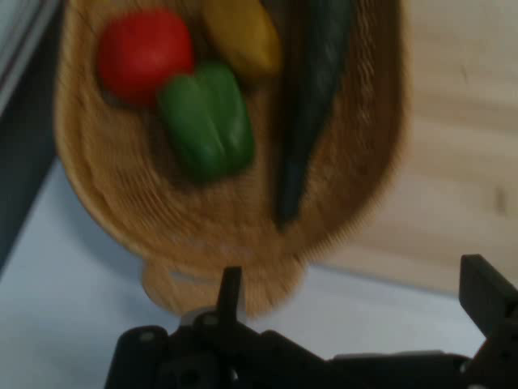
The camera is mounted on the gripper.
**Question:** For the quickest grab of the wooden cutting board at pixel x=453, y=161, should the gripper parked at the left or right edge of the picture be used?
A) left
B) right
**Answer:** B) right

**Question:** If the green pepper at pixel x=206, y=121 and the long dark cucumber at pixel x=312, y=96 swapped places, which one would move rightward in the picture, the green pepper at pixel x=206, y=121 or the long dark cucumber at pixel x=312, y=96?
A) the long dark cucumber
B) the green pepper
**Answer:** B) the green pepper

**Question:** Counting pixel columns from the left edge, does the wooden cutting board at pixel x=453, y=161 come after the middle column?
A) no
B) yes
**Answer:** B) yes

